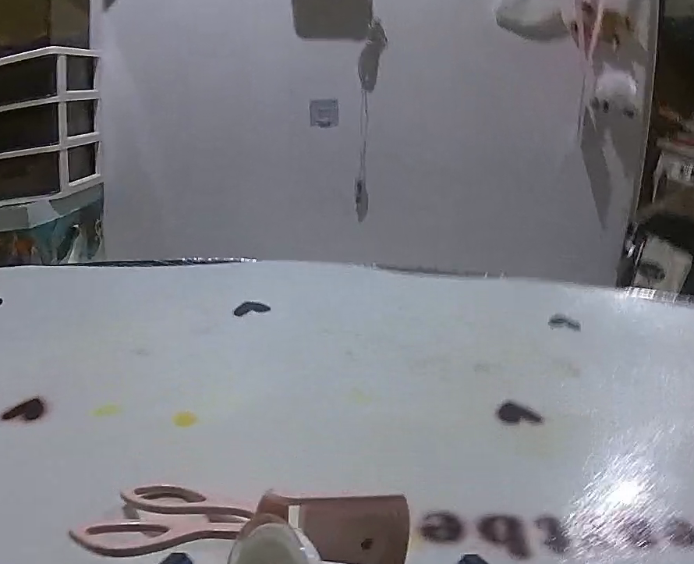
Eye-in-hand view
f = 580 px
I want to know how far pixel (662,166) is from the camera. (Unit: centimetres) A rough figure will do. The camera is 274 cm from pixel (662,166).
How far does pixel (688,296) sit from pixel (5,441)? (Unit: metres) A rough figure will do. About 1.20 m, straight-line.
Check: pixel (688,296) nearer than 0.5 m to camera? No.
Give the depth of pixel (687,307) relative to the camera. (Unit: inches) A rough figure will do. About 21 in from the camera.
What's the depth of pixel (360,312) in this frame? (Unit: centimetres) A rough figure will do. 45 cm from the camera.
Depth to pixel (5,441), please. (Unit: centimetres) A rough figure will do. Depth: 27 cm.
